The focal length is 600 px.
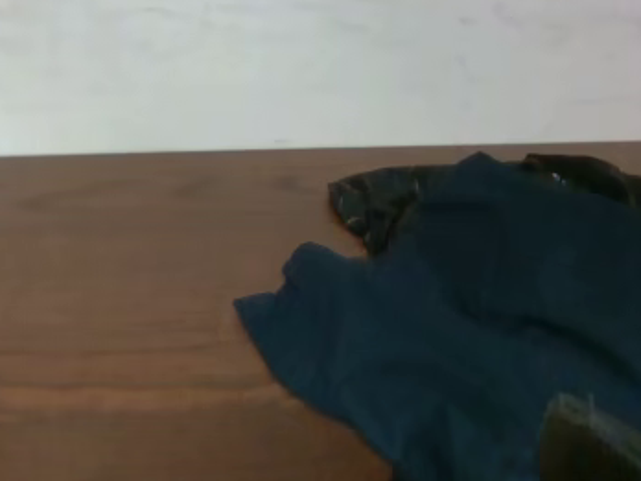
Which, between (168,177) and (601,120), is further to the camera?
(601,120)

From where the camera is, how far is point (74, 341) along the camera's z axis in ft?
1.146

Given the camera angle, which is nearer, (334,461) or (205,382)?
(334,461)

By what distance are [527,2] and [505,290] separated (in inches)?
13.04

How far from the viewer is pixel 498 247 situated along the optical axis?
1.265 ft

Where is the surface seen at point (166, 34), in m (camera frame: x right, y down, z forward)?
(-0.140, -0.188, 0.527)

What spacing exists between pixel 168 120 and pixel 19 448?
14.25 inches

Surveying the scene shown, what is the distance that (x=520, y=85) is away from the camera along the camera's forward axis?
61.4cm

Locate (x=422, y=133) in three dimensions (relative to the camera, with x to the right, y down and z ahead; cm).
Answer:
(10.1, -10.8, 62.2)

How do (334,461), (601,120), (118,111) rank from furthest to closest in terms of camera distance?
(601,120) > (118,111) > (334,461)

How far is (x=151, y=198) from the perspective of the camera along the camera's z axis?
0.507m

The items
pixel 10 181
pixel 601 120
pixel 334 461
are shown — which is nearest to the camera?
pixel 334 461

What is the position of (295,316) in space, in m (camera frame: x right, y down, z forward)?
(-0.017, 0.047, 0.376)

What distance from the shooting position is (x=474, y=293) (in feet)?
1.216

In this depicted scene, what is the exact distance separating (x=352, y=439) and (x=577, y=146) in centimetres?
46.5

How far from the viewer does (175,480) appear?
27.9 cm

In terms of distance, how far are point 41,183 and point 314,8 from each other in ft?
0.965

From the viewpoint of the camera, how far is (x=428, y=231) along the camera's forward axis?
417 millimetres

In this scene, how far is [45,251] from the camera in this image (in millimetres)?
425

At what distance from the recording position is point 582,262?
1.199 feet

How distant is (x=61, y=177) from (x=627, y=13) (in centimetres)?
55.0

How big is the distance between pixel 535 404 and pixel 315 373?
0.112 meters

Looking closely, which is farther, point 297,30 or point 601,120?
point 601,120
